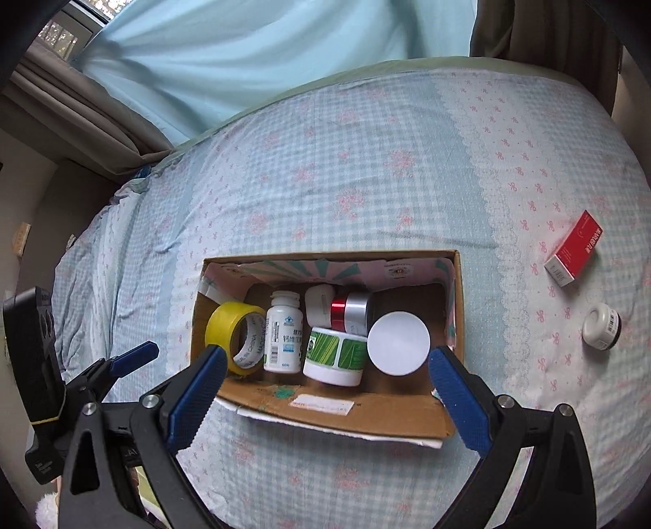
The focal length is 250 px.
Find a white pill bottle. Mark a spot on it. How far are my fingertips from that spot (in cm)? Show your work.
Where the fingertips would meet: pixel (328, 347), depth: about 12.9 cm
White pill bottle: pixel (283, 337), depth: about 30.2 cm
Ahead = object depth - fingertip depth = 30.2 - 12.9 = 17.3 cm
Right of the fingertips: about -5.4 cm
Down from the fingertips: about 3.7 cm
Distance = sqrt(ahead^2 + right^2 + down^2) = sqrt(17.3^2 + (-5.4)^2 + 3.7^2) = 18.5 cm
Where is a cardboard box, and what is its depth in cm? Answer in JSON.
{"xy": [399, 407], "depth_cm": 22.6}
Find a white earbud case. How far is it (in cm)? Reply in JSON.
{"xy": [319, 303], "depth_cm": 32.6}
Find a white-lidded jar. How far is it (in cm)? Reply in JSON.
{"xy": [399, 343], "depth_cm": 25.0}
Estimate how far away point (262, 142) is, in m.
0.492
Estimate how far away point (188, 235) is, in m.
0.509
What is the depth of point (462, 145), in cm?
31.4
